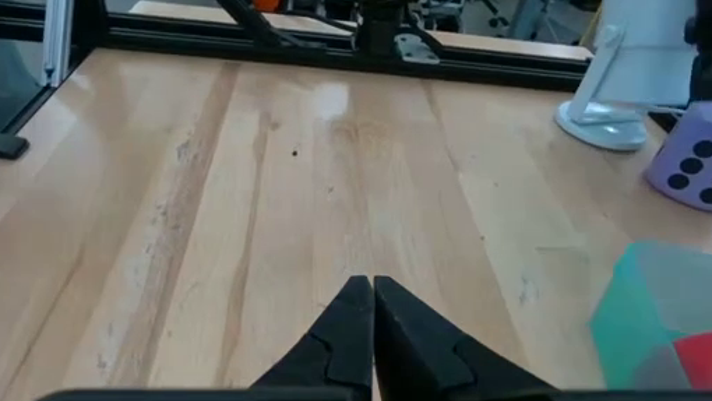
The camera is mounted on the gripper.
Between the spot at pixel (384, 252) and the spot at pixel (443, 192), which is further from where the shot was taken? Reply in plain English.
The more distant is the spot at pixel (443, 192).
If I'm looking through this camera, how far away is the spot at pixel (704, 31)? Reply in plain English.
It's about 14.5in away.
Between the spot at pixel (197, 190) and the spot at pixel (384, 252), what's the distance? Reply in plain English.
My estimate is 6.5in.
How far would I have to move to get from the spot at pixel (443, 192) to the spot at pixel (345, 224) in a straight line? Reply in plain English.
Looks like 4.2in.
